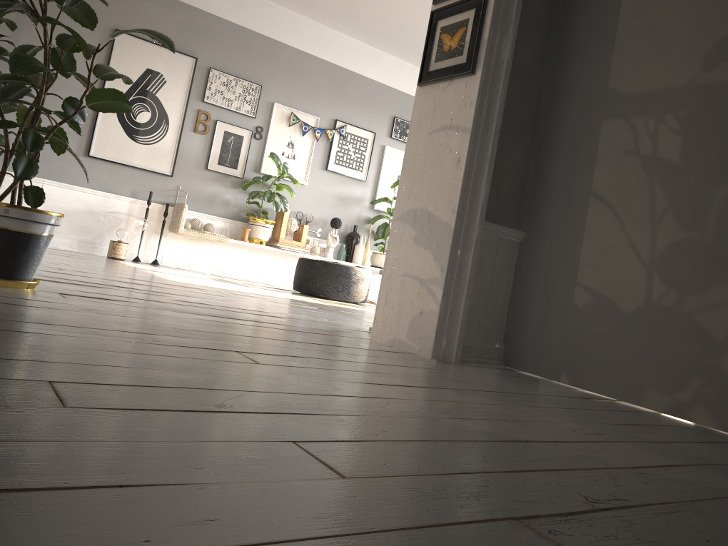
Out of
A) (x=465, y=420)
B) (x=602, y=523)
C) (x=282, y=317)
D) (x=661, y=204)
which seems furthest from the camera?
(x=282, y=317)

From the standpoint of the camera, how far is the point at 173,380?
1282 millimetres

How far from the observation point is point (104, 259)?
544 centimetres

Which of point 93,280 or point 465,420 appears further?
point 93,280

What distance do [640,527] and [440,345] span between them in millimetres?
1632

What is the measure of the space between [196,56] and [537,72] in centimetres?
447

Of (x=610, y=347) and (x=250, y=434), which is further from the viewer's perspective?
(x=610, y=347)

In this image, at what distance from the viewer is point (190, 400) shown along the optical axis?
1.16 m

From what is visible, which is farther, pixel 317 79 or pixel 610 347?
pixel 317 79

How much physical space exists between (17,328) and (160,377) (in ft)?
1.60

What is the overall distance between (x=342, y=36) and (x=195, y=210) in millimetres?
2696

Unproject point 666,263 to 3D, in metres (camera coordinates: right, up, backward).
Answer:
(1.08, 0.04, -2.25)

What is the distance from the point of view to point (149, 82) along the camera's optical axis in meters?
6.02

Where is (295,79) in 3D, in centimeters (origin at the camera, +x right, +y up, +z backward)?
(-76, 216, -692)

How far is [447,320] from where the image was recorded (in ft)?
8.38

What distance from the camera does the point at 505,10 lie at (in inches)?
101

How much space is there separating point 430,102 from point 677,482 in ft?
6.39

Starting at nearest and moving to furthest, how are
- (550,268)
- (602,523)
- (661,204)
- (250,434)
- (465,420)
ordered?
1. (602,523)
2. (250,434)
3. (465,420)
4. (661,204)
5. (550,268)

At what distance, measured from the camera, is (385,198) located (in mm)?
7533

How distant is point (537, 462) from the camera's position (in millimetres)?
1186

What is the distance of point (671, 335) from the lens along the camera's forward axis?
86.8 inches

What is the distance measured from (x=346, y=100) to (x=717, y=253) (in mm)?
5739

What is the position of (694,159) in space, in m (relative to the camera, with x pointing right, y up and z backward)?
(1.17, 0.40, -2.22)
